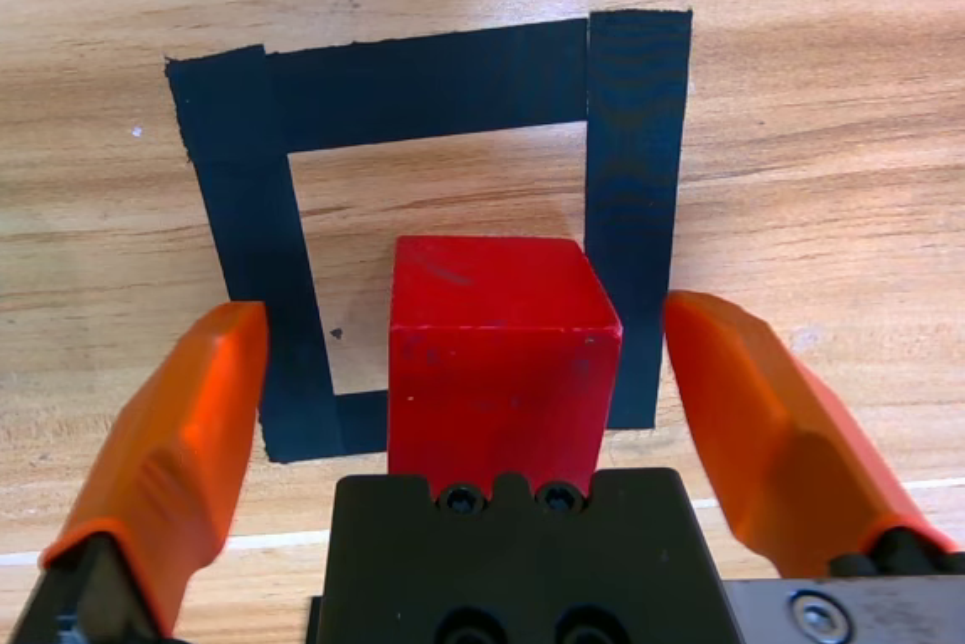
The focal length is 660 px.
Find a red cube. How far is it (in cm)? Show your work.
Location: (498, 348)
Edge pixels: (388, 365), (615, 369)
Size in pixels = √((615 - 388)² + (369 - 365)²) = 227 px
True size ≈ 3.8 cm
Distance = focal length · true size / size in pixels = 660 · 3.8 / 227 = 11.0 cm
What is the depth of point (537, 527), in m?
0.07
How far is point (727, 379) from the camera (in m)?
0.11
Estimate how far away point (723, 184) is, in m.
0.14
